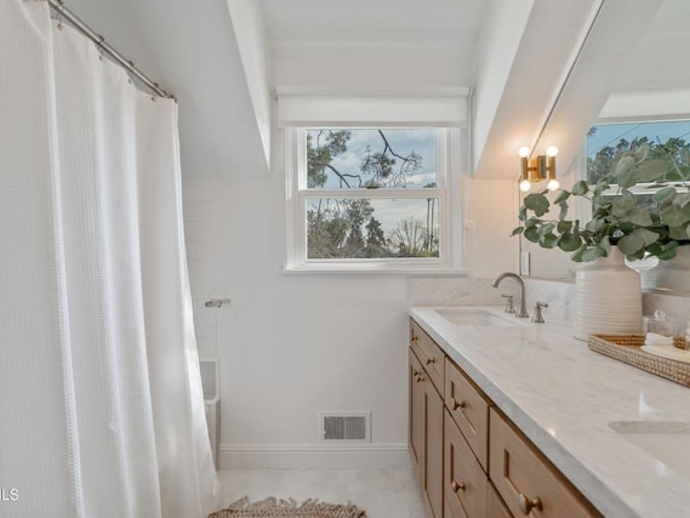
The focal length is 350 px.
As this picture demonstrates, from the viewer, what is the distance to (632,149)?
121cm

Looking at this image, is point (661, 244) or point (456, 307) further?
point (456, 307)

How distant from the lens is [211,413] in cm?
182

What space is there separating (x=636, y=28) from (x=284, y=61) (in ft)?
4.94

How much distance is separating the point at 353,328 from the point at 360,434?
1.91 feet

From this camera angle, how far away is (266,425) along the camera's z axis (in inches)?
76.2

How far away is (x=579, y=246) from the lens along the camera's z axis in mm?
1112

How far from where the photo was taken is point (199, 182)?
6.30ft

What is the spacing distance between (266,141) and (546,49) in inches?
51.0

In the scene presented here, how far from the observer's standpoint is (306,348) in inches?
76.4

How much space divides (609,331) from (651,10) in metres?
1.06

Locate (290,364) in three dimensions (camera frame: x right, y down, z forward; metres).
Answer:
(-0.30, 0.58, 1.94)

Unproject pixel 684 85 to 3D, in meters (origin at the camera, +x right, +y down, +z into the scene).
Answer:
(1.02, -0.52, 1.03)

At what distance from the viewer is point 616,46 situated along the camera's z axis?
4.16ft

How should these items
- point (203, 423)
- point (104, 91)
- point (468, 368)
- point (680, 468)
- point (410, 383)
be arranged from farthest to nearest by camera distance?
point (410, 383)
point (203, 423)
point (104, 91)
point (468, 368)
point (680, 468)

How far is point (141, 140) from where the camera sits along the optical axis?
1.37 meters

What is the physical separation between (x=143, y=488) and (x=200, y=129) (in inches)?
57.4

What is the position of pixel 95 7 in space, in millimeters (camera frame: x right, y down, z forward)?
(-953, -960, 1375)

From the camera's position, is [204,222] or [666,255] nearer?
[666,255]

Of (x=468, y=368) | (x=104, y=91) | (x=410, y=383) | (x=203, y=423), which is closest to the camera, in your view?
(x=468, y=368)

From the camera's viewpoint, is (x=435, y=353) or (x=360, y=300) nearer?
(x=435, y=353)

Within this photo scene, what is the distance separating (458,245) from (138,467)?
67.4 inches

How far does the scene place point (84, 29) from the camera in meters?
1.04
